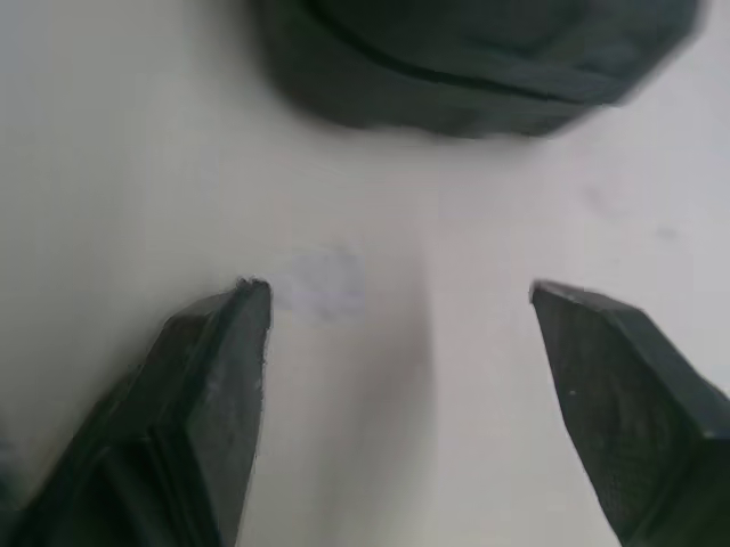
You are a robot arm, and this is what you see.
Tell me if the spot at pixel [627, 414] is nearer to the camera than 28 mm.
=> No.
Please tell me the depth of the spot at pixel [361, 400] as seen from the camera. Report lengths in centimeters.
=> 10.2 cm.
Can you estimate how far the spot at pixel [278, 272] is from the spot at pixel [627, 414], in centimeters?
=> 7.2 cm.
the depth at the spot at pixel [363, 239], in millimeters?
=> 115 mm.
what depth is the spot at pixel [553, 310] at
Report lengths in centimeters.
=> 9.0 cm.
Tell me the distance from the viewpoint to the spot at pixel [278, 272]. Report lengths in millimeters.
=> 102 mm.
